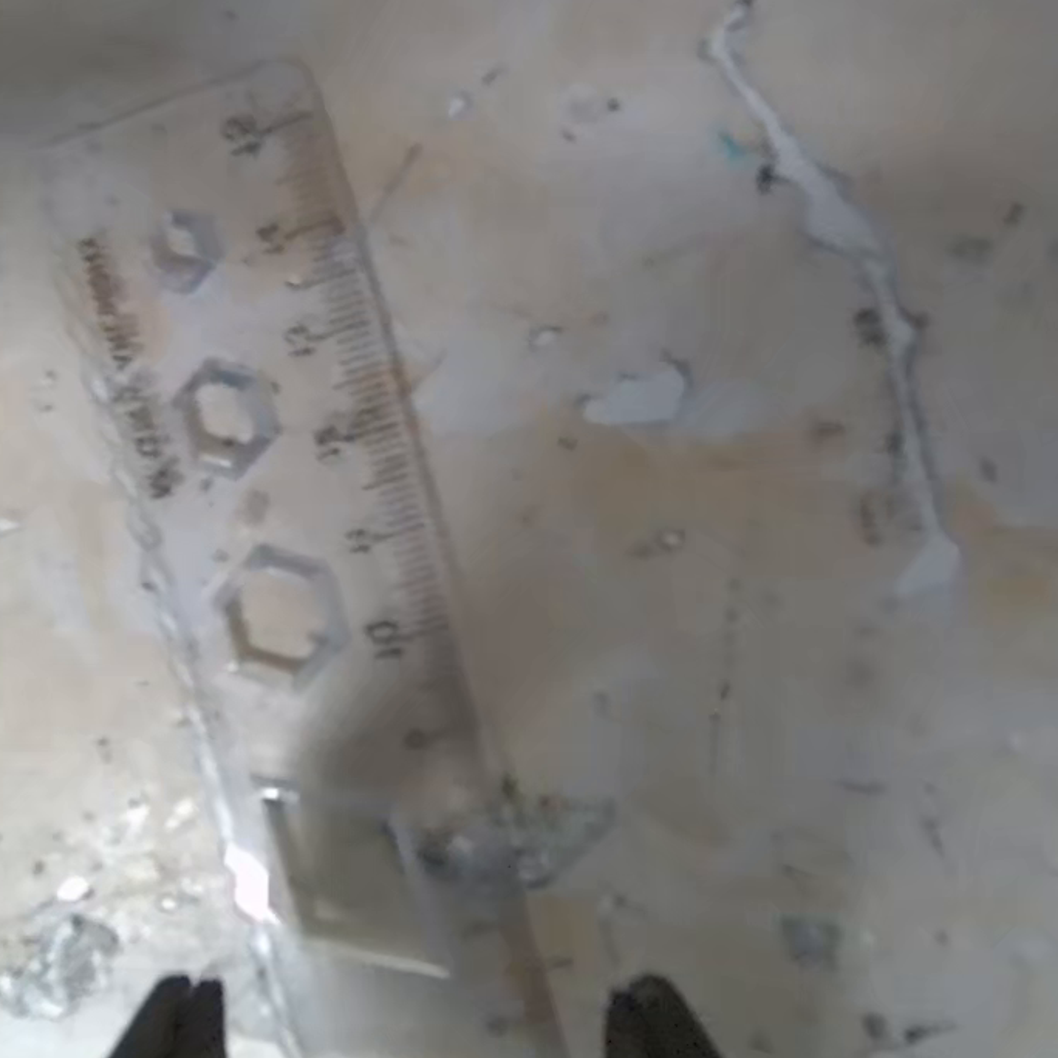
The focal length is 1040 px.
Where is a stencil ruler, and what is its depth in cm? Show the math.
Position in the image: (220, 290)
Opposite edges: (205, 773), (470, 697)
Span in the image = √((470 - 205)² + (773 - 697)²) = 276 px
Physical span ≈ 3.1 cm
Distance from the camera = focal length × physical span / span in the image = 1040 × 3.1 / 276 = 11.7 cm
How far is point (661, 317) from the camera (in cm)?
10.4
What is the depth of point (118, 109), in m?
0.109
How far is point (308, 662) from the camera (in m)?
0.112
